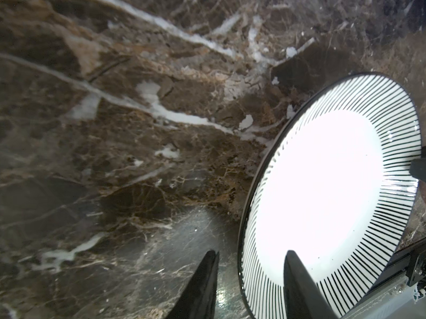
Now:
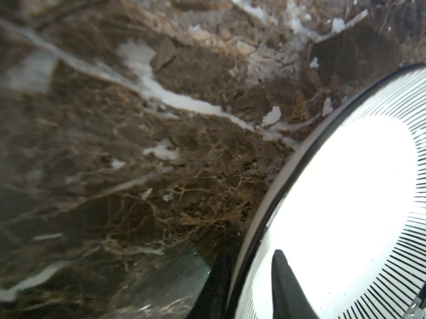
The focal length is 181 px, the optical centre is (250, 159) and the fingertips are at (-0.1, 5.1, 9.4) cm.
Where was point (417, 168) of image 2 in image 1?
[382, 152]
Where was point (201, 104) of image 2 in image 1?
[193, 118]
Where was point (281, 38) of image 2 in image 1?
[247, 66]
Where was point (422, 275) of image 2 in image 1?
[395, 240]
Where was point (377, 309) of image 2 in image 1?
[359, 270]
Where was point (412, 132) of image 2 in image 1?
[372, 123]
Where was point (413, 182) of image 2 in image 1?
[380, 163]
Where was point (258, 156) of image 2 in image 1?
[238, 152]
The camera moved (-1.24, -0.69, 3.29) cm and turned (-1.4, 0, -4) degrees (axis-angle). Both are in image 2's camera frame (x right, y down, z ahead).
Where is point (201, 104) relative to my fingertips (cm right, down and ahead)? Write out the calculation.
In image 1: (193, 118)
Lens distortion: small
Corrected for the turn = (193, 118) rotated by (1.4, 0, 4) degrees = (196, 109)
Parallax in x = 196 - 201 = -5 px, too small to triangulate
Estimated depth ≈ 7.7 cm
Right of the camera = (x - centre x) · depth / focal length = (201 - 250) · 7.7 / 181 = -2.1 cm
Down from the camera = (y - centre y) · depth / focal length = (104 - 159) · 7.7 / 181 = -2.3 cm
Offset = (right, down, depth) - fingertips = (-2.1, -2.3, 7.7) - (-0.1, 5.1, 9.4) = (-2.0, -7.4, -1.7) cm
Is that point where the fingertips would close? no
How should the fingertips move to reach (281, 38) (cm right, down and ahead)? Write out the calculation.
In image 1: (247, 66)
Lens distortion: small
Corrected for the turn = (247, 66) rotated by (1.4, 0, 4) degrees = (254, 60)
Parallax in x = 254 - 281 = -27 px
Pixels from centre = 254 - 250 = 4 px
Depth = (focal length · move right - pixels from centre · move ahead) / parallax = (181 · (-1.24) - 4 · 3.29) / (-27) = (-224.44 - 13.16) / (-27) = -237.6 / (-27) = 8.8 cm
Right of the camera ≈ 1.5 cm
Down from the camera ≈ -5.5 cm
Offset = (right, down, depth) - fingertips = (1.5, -5.5, 8.8) - (-0.1, 5.1, 9.4) = (1.6, -10.6, -0.6) cm
Is that point where the fingertips would close? no
